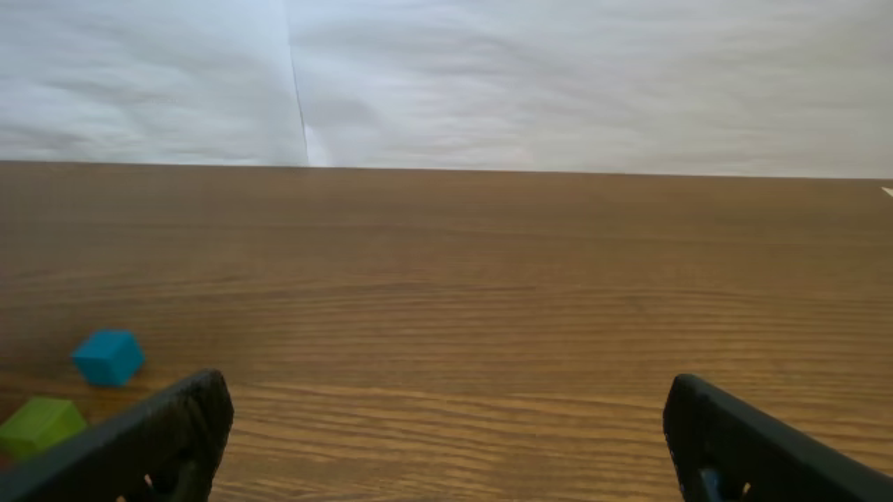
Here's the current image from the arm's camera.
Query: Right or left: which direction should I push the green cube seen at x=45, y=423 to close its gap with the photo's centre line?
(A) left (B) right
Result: B
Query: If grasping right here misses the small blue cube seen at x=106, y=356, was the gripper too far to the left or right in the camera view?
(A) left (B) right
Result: B
